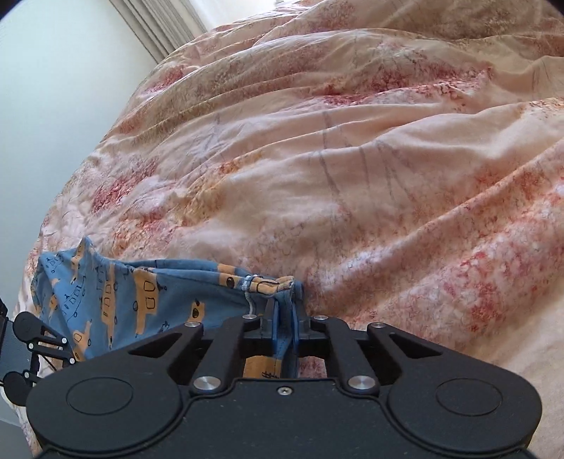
Input: Say the depth of pixel <133, 136>.
Output: 576 millimeters
Input: Depth estimate for pixel <194, 161>, please.
Output: 356 millimeters
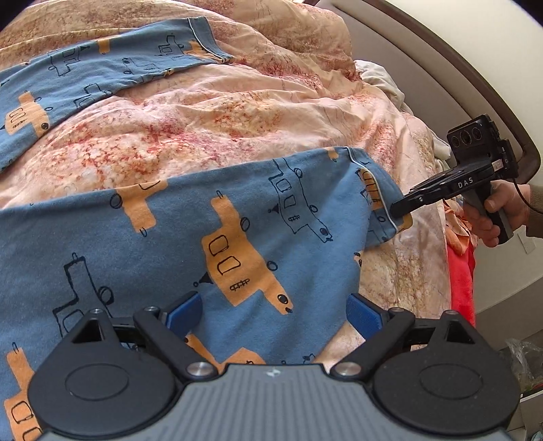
Input: Say the depth of pixel <98, 56>.
Output: 200 millimeters
Input: Depth estimate for pixel <142, 242>, please.
Output: 141 millimeters
